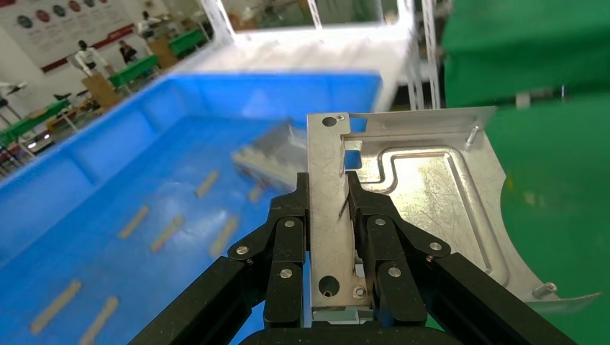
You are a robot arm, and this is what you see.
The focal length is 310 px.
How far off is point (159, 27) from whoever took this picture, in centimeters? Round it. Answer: Roughly 418cm from the viewpoint.
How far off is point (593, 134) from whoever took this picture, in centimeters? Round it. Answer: Roughly 62cm from the viewpoint.
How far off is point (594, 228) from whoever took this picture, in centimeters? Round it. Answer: Roughly 48cm from the viewpoint.
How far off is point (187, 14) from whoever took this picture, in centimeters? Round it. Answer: Roughly 433cm from the viewpoint.
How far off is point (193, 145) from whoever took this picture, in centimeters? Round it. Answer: Roughly 50cm from the viewpoint.
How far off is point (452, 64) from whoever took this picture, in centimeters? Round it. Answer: Roughly 126cm from the viewpoint.
